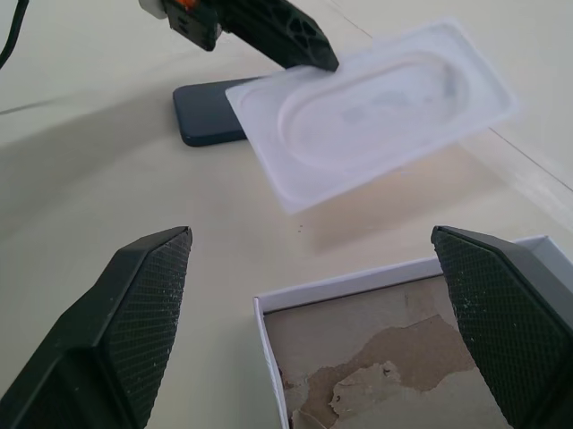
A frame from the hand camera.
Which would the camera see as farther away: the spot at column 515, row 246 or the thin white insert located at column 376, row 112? the thin white insert located at column 376, row 112
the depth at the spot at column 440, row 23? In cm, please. 23.5 centimetres
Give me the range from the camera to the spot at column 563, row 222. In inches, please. 9.7 inches
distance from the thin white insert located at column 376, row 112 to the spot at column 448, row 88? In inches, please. 2.0 inches
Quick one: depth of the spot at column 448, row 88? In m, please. 0.225 metres
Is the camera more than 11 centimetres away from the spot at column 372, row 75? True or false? true
